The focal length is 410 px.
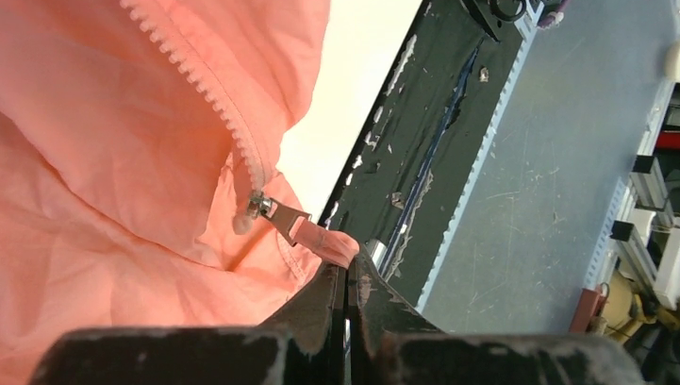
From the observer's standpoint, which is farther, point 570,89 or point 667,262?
point 667,262

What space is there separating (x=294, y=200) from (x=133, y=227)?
88 millimetres

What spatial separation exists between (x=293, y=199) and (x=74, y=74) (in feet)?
0.38

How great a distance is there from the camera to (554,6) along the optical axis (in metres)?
0.38

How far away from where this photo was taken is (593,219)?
0.54m

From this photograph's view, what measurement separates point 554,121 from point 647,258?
439mm

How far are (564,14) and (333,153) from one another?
31.2 cm

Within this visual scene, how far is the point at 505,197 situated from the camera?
37.8 centimetres

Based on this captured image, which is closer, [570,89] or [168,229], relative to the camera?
[168,229]

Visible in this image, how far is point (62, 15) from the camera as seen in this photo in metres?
0.14

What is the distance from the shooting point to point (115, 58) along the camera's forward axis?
150mm

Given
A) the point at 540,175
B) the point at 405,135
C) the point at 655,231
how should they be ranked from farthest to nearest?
the point at 655,231 → the point at 540,175 → the point at 405,135

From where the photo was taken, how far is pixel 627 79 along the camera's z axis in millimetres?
539

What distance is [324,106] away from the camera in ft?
0.78

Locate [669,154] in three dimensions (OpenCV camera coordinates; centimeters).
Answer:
(256.6, -29.7, 306.4)

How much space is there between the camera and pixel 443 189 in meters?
0.31

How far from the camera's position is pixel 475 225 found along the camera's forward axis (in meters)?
0.35

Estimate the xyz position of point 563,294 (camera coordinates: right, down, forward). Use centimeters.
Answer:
(28.9, 13.2, 51.2)

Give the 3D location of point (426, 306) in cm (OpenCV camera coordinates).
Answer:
(7.0, 9.2, 32.5)

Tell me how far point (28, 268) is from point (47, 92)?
0.06 meters

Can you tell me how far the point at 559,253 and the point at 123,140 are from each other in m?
0.49

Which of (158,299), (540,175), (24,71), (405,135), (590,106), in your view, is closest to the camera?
(24,71)

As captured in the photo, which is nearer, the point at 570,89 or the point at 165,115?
the point at 165,115
